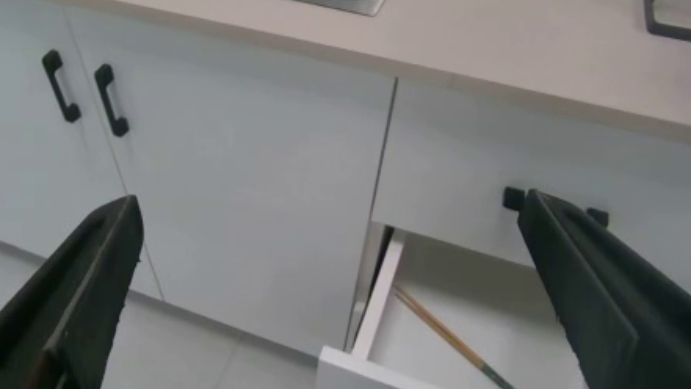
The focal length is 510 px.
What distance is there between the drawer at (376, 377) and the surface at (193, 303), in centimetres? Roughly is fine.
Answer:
54 cm
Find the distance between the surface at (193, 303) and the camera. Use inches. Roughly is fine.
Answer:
37 in
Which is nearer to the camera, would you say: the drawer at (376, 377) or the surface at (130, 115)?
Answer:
The drawer at (376, 377)
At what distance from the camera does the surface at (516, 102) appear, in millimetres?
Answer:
465 mm
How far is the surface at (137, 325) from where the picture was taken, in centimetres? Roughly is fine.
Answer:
102 cm
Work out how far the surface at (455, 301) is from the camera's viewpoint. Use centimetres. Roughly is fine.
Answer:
77 cm
